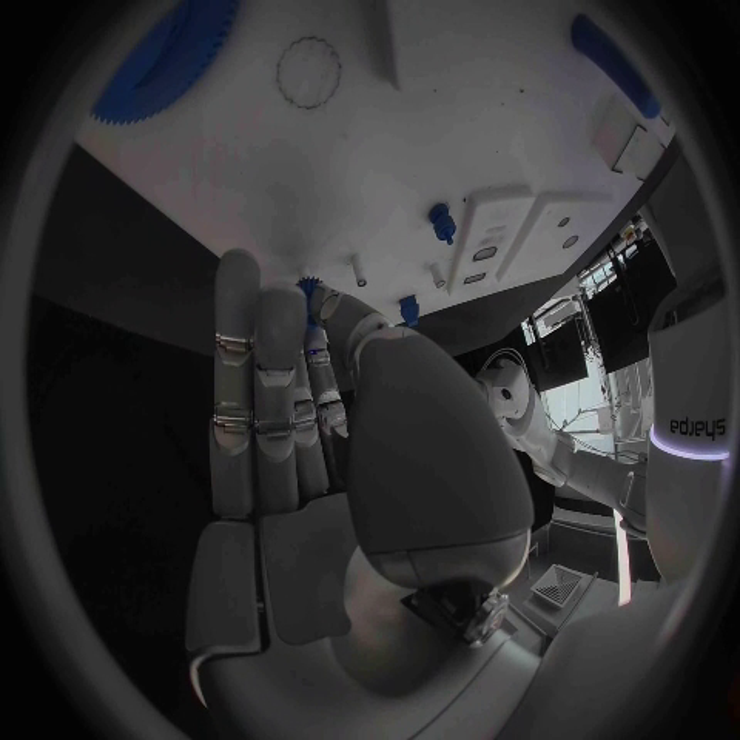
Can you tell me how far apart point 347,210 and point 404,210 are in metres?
0.036

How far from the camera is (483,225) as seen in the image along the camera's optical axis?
12.3 cm

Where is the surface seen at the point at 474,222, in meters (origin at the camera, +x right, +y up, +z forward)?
(0.077, 0.082, 0.120)

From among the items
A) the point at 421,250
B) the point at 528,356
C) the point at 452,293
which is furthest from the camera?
the point at 528,356

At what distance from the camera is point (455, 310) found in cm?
29.0

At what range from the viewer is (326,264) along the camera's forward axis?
0.142m

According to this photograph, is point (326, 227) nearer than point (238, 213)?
No

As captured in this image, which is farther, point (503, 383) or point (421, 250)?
point (503, 383)

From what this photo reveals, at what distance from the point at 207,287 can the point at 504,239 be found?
242 mm

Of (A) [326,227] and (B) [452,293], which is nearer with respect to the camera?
(A) [326,227]

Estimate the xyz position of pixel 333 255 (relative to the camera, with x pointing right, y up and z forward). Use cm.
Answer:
(-2.1, 6.4, 13.6)

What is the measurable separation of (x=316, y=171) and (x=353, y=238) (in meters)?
0.050

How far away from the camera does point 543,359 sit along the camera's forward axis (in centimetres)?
117.5

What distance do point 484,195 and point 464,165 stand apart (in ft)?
0.088

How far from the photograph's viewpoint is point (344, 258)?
0.141 m

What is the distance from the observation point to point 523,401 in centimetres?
28.2

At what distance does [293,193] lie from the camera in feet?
0.285

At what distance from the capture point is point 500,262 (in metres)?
0.173

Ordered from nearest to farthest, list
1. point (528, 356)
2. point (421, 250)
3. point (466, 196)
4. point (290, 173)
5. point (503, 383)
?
point (290, 173)
point (466, 196)
point (421, 250)
point (503, 383)
point (528, 356)

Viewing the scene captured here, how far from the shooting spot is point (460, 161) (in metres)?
0.085

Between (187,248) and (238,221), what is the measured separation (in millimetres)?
41

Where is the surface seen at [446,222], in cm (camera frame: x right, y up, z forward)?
(5.2, 7.4, 11.3)

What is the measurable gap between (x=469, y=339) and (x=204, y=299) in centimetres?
53.0
